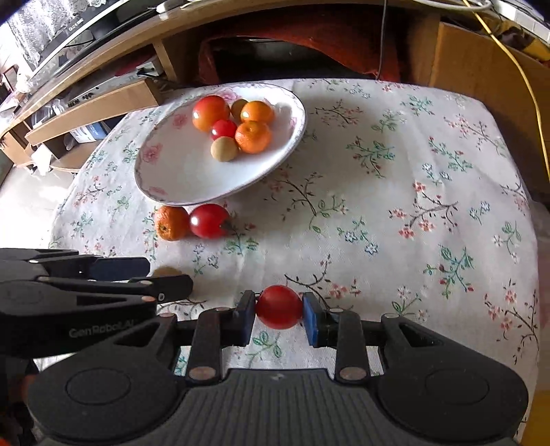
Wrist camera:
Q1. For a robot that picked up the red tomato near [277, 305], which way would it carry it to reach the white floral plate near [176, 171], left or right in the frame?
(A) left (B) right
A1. A

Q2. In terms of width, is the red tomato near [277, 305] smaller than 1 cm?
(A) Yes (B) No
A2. B

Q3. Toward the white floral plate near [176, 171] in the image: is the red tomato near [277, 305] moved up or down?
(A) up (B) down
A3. A

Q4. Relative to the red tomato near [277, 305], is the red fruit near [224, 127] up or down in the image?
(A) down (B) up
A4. B

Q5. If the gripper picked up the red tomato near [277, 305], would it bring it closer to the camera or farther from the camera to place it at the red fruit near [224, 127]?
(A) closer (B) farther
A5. B

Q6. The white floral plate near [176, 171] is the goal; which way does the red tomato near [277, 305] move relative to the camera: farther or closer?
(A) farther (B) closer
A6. A

